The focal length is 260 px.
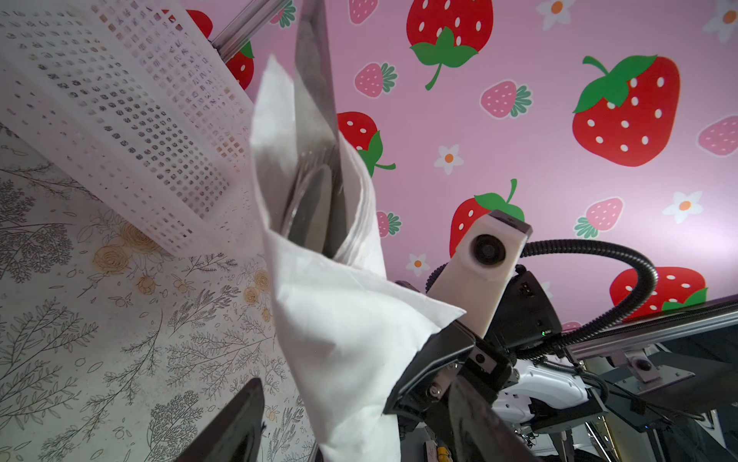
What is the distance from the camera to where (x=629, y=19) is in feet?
1.493

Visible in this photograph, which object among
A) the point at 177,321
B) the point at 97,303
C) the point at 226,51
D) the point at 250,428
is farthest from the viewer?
the point at 226,51

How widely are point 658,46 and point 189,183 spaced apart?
818mm

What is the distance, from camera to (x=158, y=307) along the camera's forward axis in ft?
0.943

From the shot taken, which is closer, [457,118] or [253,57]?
[457,118]

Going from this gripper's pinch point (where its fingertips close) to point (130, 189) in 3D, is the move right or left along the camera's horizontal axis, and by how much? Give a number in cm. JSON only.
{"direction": "left", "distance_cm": 21.0}

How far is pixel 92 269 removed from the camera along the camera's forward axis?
24.9cm

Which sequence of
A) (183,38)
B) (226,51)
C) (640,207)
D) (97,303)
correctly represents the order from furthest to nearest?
(226,51)
(640,207)
(183,38)
(97,303)

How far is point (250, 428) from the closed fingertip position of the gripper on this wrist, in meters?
0.036

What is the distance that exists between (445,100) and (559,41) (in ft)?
0.704

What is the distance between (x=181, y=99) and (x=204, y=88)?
1.47 inches

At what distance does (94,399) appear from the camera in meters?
0.217

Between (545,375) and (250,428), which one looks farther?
(545,375)

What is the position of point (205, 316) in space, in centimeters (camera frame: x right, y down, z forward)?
(-19.6, 8.8, 33.0)

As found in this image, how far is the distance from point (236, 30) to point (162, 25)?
30.1cm

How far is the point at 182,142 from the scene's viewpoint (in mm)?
406

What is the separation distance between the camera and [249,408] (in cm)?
8.0

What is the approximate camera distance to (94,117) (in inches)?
11.93

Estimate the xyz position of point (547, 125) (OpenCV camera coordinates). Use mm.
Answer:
(387, -224, 528)

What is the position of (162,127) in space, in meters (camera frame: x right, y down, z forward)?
(-0.289, -0.160, 0.382)

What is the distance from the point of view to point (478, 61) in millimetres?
526

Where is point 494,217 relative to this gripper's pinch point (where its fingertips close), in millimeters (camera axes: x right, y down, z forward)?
(87, -65, 69)

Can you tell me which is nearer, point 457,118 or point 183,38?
point 183,38

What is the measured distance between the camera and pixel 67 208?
0.823 feet

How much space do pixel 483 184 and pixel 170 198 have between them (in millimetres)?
585

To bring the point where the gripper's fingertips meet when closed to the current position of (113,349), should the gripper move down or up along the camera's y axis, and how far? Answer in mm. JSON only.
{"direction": "down", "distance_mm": 41}

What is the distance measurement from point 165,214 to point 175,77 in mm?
257
